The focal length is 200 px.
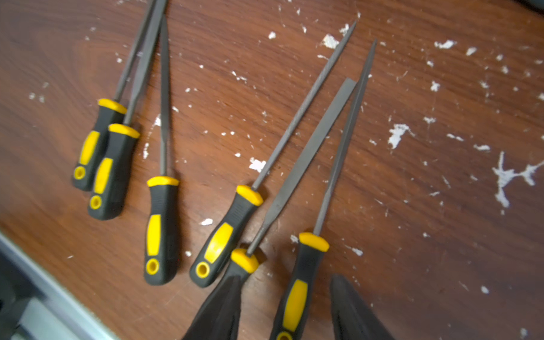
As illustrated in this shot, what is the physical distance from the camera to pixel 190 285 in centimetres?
13.2

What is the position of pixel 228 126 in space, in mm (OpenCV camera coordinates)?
(-30, -28, 140)

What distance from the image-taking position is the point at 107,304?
0.142 metres

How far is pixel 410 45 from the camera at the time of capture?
0.123 metres

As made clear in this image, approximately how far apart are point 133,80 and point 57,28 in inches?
3.95

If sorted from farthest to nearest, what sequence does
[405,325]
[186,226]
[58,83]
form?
[58,83] > [186,226] > [405,325]

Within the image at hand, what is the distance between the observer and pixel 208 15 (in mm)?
154

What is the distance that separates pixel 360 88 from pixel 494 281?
0.119m

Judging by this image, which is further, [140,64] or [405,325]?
[140,64]

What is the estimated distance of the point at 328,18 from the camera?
0.444 ft

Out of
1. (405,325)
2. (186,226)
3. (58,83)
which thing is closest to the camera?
(405,325)

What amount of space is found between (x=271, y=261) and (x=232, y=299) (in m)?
0.055

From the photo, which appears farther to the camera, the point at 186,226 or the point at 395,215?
the point at 186,226

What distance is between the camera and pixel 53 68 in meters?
0.178

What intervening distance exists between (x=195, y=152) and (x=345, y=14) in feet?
0.434

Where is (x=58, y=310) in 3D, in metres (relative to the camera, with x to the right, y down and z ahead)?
(-0.159, 0.098, 0.150)

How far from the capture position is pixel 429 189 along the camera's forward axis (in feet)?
0.368

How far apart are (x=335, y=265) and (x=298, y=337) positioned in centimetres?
3.9

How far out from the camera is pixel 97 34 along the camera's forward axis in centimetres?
17.3

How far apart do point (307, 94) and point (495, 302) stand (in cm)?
14.5

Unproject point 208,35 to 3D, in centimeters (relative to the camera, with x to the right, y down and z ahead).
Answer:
(-4.7, -9.4, 15.2)

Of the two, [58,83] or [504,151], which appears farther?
[58,83]

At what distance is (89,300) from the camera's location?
14.5 centimetres
